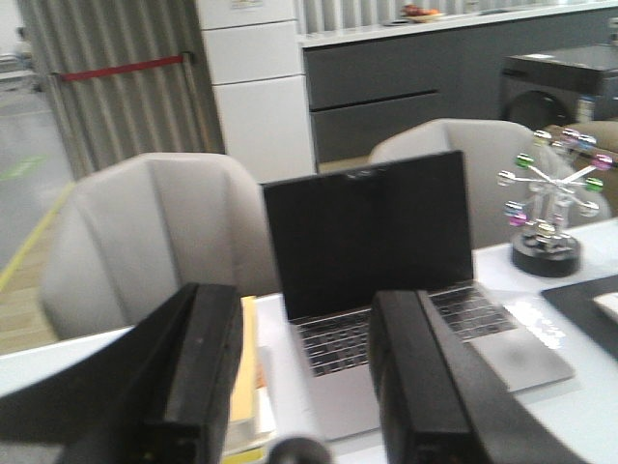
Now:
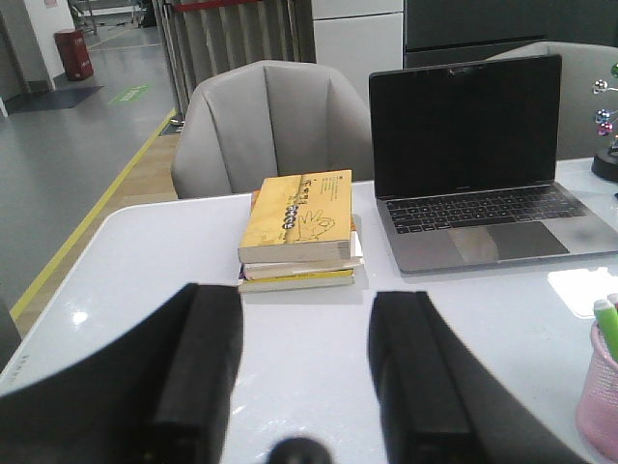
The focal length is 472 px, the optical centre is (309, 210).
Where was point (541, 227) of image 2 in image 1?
[471, 350]
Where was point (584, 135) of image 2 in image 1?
[493, 213]
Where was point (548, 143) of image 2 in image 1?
[464, 242]
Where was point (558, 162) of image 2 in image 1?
[475, 254]
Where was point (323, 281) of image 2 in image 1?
out of view
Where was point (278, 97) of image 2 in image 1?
[169, 195]
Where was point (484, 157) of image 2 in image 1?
[400, 263]
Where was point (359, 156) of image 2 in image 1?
[267, 254]
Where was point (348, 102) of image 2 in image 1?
[249, 196]
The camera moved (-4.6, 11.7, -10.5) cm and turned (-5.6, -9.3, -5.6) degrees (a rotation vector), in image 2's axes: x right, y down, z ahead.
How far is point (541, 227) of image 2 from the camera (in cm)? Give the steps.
In image 1: (471, 350)
Lens distortion: small
Corrected for the turn = (471, 350) rotated by (5.6, 9.3, 5.6) degrees = (543, 328)
Disparity in y = 328 − 227 = 101 px
Pixels from centre = 328 − 210 = 118 px
Depth = (focal length × move down − pixels from centre × move ahead) ÷ disparity = (472 × 11.7 − 118 × (-10.5)) ÷ 101 = (5522.4 − (-1239)) ÷ 101 = 6761.4 ÷ 101 = 66.9 cm
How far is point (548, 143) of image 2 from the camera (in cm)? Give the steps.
In image 1: (464, 242)
Lens distortion: small
Corrected for the turn = (464, 242) rotated by (5.6, 9.3, 5.6) degrees = (552, 216)
Disparity in y = 216 − 143 = 73 px
Pixels from centre = 216 − 210 = 6 px
Depth = (focal length × move down − pixels from centre × move ahead) ÷ disparity = (472 × 11.7 − 6 × (-10.5)) ÷ 73 = (5522.4 − (-63)) ÷ 73 = 5585.4 ÷ 73 = 76.5 cm
